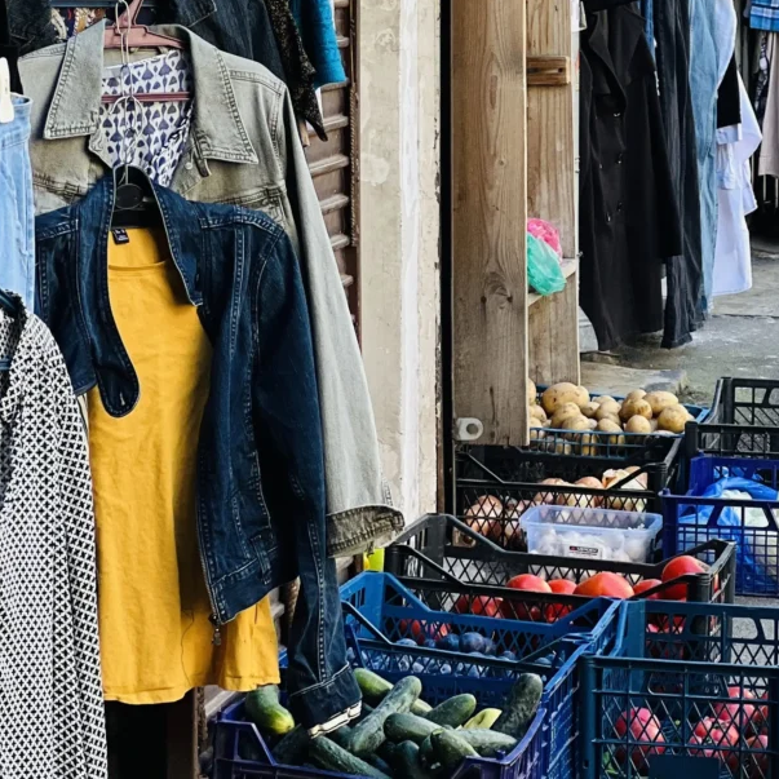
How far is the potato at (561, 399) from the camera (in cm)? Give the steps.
Opposite edges: (540, 402), (588, 393)
True span ≈ 13.2 cm
Apparent span = √((588 − 540)² + (402 − 393)²) = 49 px
Focal length ≈ 4270 px
Depth = focal length × true span / apparent span = 4270 × 13.2 / 49 = 1150.3 cm
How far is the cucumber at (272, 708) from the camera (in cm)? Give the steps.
Opposite edges: (256, 687), (281, 737)
True span ≈ 9.5 cm
Apparent span = √((281 − 256)² + (737 − 687)²) = 56 px
Depth = focal length × true span / apparent span = 4270 × 9.5 / 56 = 724.4 cm
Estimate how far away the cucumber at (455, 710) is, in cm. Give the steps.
Opposite edges: (430, 720), (474, 695)
True span ≈ 8.8 cm
Apparent span = √((474 − 430)² + (720 − 695)²) = 51 px
Depth = focal length × true span / apparent span = 4270 × 8.8 / 51 = 736.8 cm
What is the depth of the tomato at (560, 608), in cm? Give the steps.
Opposite edges: (559, 576), (554, 622)
True span ≈ 9.0 cm
Apparent span = √((559 − 554)² + (622 − 576)²) = 46 px
Depth = focal length × true span / apparent span = 4270 × 9.0 / 46 = 835.4 cm
